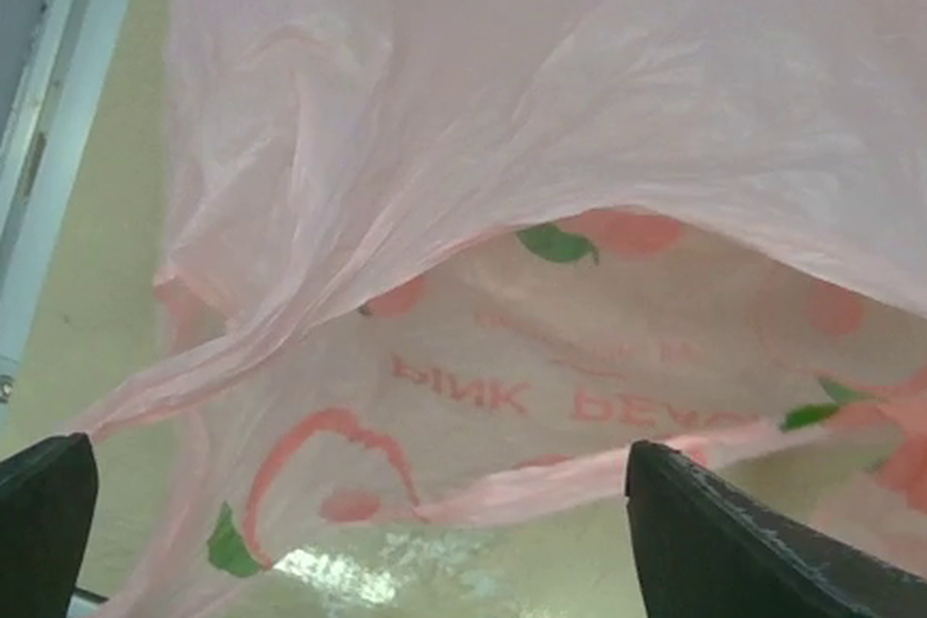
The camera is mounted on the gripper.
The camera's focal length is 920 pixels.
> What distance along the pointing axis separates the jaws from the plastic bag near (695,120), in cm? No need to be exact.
About 13 cm
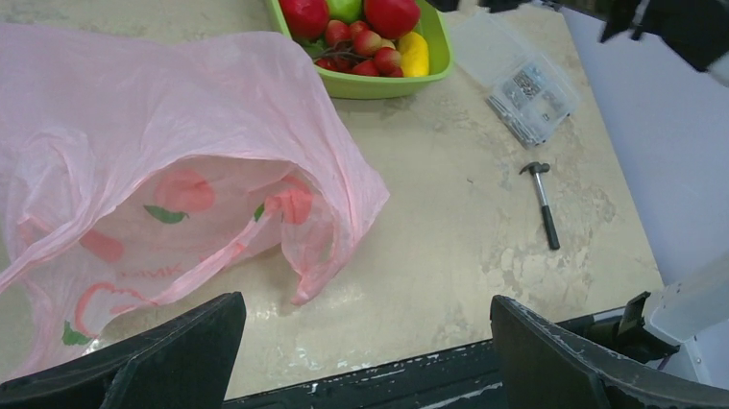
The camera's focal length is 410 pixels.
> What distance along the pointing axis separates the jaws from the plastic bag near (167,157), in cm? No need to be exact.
About 18 cm
